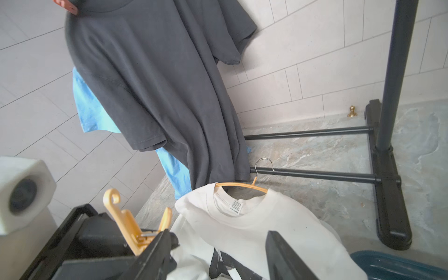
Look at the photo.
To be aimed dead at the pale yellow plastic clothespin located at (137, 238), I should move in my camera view down.
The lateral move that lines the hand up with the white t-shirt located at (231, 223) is 3 centimetres to the right.
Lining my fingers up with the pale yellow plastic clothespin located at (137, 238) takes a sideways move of 7 centimetres to the left.
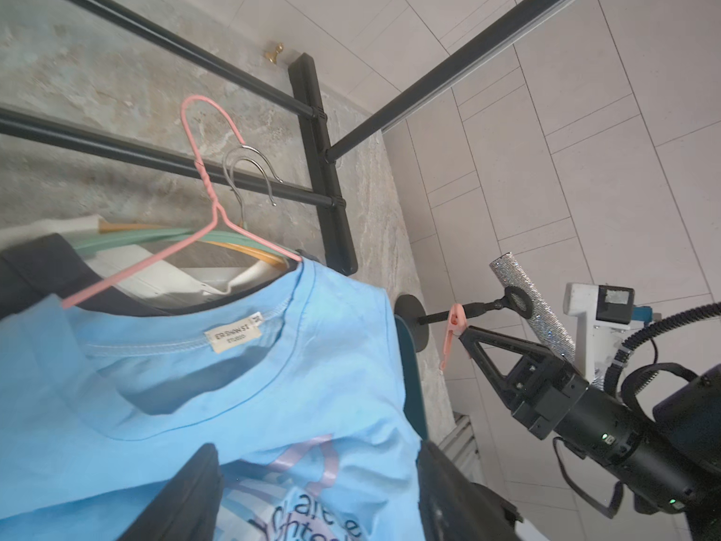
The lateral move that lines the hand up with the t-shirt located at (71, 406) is 11 centimetres to the left.
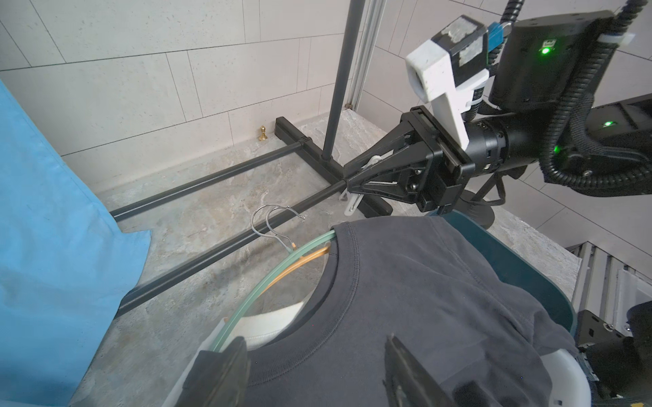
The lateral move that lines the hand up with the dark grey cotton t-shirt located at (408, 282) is 10 centimetres to the right.
